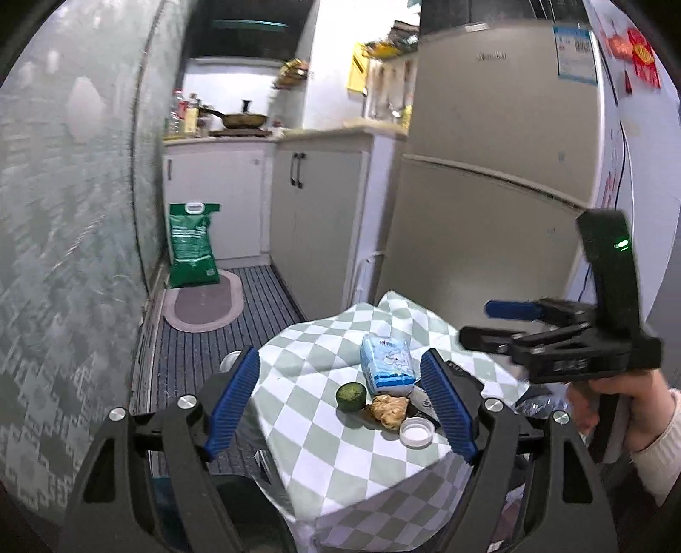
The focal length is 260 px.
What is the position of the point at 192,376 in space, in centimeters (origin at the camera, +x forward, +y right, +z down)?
(70.9, -46.9, 30.3)

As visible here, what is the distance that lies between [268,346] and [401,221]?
1.292ft

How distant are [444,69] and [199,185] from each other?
1.173 m

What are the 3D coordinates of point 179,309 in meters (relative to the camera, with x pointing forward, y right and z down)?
(0.986, -0.691, 0.119)

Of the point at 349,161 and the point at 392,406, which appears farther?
the point at 349,161

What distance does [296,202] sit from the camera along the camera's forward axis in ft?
3.156

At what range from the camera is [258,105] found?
138.8cm

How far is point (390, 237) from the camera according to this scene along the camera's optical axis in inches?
23.22

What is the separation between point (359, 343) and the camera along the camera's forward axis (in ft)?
0.992

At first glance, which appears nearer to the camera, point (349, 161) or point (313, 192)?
point (349, 161)

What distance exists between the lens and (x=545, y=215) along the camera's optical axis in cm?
25.8

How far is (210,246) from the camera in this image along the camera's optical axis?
119.1 cm

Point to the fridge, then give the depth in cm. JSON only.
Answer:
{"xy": [490, 213], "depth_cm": 34.3}

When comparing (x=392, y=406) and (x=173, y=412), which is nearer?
(x=173, y=412)

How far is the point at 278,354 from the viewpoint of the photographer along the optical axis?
0.273m

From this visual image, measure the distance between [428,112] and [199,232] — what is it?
1.126 metres

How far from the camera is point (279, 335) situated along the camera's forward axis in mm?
330

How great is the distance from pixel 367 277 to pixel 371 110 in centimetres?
108.3
